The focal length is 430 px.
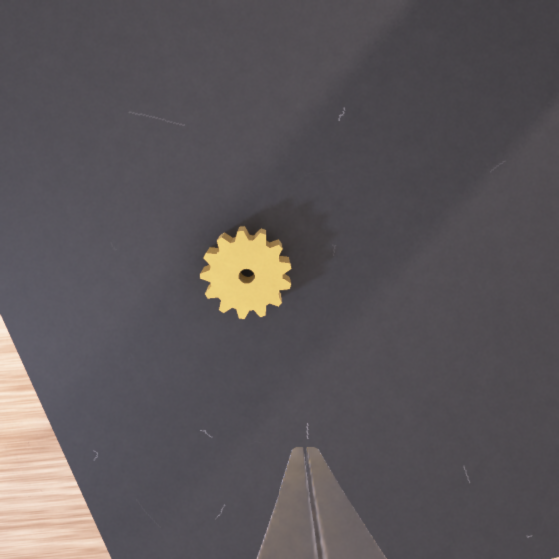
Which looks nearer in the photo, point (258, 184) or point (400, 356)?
point (258, 184)

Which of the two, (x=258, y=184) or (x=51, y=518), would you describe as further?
(x=51, y=518)

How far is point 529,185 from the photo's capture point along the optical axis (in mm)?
203

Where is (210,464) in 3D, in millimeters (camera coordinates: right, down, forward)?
(-39, 103, 240)

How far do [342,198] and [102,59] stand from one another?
120mm

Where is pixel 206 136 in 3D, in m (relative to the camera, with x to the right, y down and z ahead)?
(-0.033, -0.064, 0.193)

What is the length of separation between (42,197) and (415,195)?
0.567 feet

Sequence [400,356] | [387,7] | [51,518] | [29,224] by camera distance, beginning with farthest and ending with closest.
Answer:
[51,518]
[400,356]
[29,224]
[387,7]

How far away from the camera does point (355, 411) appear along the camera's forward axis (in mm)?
234

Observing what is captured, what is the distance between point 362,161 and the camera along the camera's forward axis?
19.8 cm

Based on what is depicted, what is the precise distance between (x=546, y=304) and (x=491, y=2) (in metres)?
0.143

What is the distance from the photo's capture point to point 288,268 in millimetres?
197

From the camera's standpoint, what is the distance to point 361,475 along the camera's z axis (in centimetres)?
24.5

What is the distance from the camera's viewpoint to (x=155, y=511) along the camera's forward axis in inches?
9.77

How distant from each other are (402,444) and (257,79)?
0.664ft

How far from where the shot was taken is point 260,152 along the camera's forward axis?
195mm

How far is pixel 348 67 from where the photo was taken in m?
0.187

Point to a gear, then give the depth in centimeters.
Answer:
[240, 284], 19.8 centimeters
